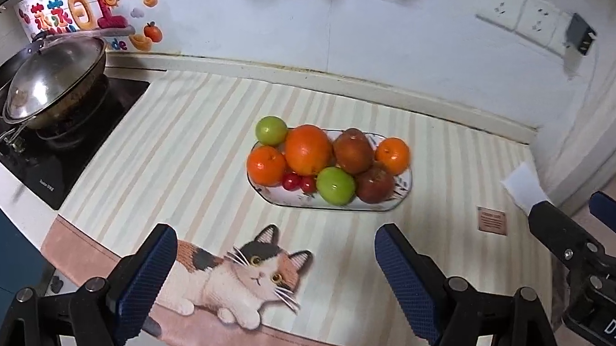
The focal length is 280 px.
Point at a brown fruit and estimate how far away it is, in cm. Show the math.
Location: (352, 149)
Opposite edges: (342, 133), (363, 171)
Size in pixels = √((363 − 342)² + (171 − 133)²) = 43 px
Real size ≈ 6.3 cm
Depth = focal length × real size ÷ size in pixels = 280 × 6.3 ÷ 43 = 41.0 cm
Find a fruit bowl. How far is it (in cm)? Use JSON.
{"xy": [276, 196], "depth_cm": 43.4}
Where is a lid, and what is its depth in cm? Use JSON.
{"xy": [64, 61], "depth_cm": 47.4}
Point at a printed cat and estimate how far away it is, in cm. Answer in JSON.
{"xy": [233, 286], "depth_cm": 36.1}
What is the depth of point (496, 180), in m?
0.432
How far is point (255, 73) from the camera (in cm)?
62.5
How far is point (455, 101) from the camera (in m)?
0.506
